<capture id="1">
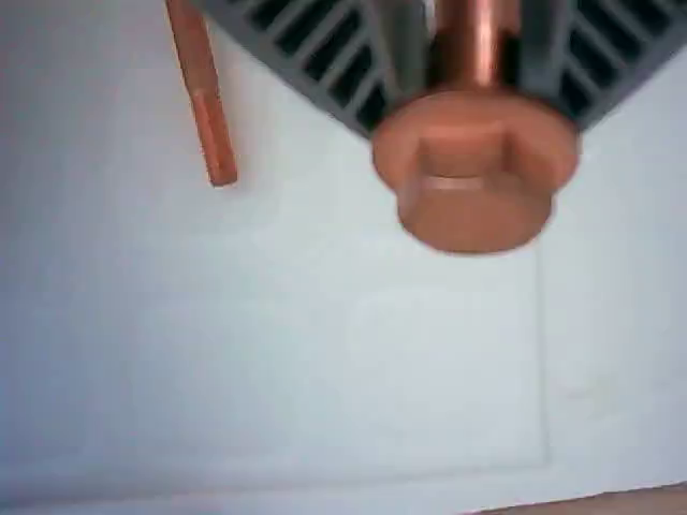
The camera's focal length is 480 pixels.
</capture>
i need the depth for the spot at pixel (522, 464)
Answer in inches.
11.6
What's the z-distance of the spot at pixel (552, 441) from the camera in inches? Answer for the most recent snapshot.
11.7
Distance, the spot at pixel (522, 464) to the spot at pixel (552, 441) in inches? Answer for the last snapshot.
0.9
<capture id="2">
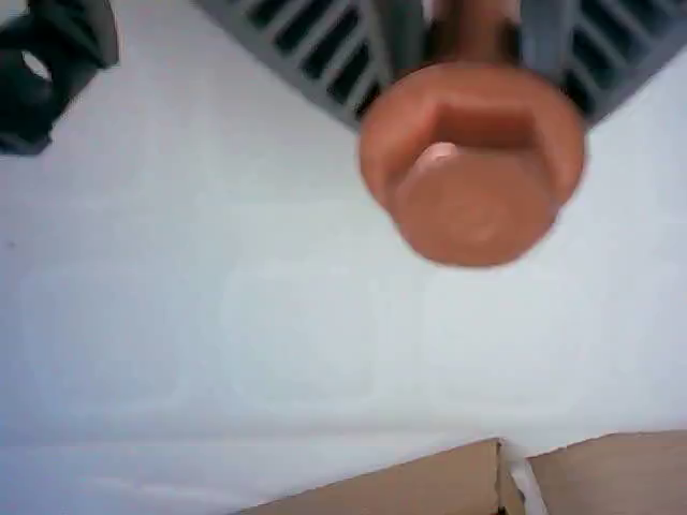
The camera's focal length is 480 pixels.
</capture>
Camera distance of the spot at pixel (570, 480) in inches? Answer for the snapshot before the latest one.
11.6
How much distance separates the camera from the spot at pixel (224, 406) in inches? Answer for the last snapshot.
11.2
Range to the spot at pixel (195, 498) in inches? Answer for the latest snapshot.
10.7
